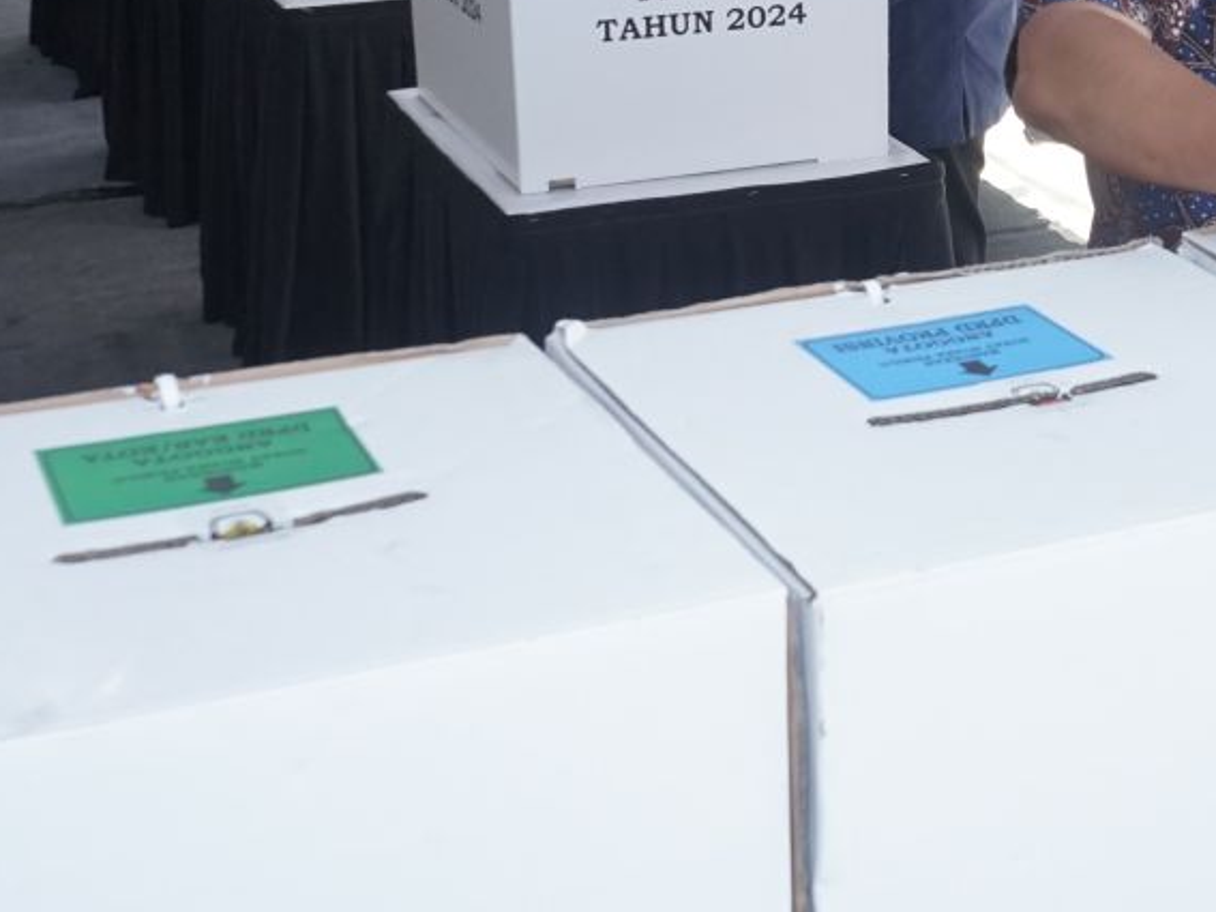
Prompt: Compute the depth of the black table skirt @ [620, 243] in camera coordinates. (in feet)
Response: about 11.4ft

